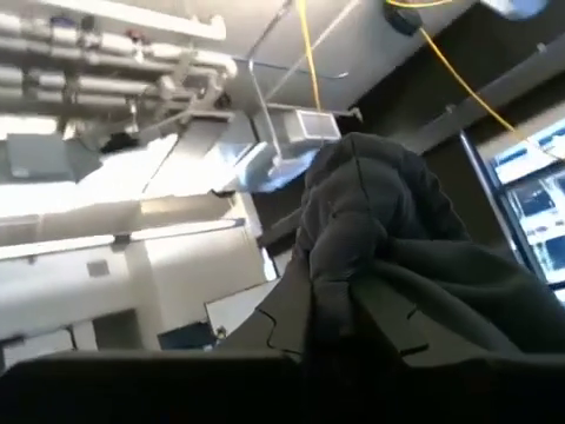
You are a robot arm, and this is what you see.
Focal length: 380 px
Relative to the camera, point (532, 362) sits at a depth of 1.3 in.
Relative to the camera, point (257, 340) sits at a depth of 2.4 in.
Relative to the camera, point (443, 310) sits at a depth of 3.5 in.
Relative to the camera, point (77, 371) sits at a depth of 1.3 in.
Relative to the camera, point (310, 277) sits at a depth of 3.5 in.
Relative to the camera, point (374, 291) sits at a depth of 3.2 in.
